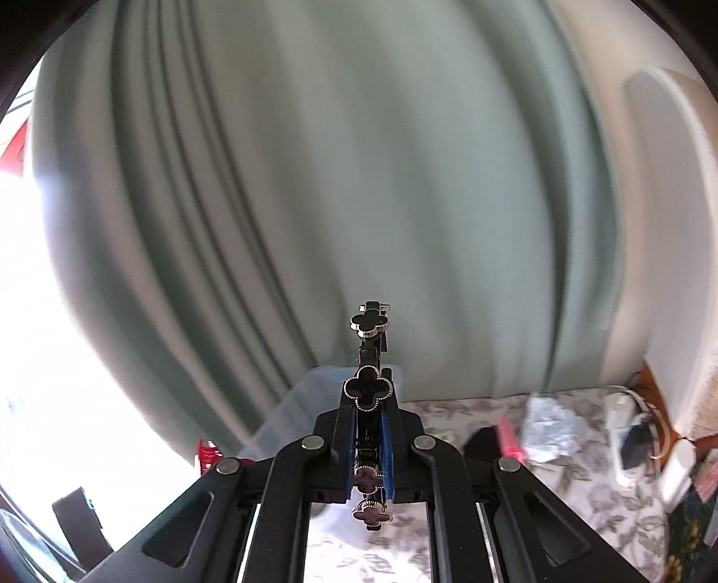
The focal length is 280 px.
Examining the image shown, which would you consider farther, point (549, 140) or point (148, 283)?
point (148, 283)

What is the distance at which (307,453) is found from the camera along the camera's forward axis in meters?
0.073

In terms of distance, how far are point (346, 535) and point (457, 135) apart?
1.817 ft

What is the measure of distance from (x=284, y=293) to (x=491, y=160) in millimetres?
425

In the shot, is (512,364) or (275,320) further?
(275,320)

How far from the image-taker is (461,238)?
0.363 metres

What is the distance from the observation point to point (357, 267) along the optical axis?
0.445 m

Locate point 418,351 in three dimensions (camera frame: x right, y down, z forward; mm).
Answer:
(103, 67, 496)

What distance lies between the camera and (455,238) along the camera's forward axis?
1.205 feet

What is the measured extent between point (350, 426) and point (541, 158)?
1.221ft

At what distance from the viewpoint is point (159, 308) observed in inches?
12.32

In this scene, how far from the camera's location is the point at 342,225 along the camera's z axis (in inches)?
16.29

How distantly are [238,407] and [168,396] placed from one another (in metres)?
0.155

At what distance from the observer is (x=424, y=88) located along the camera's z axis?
0.258m

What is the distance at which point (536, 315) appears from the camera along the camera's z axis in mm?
356

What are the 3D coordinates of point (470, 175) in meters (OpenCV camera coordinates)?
(0.141, -0.182, 0.305)

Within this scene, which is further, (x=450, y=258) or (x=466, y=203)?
(x=450, y=258)
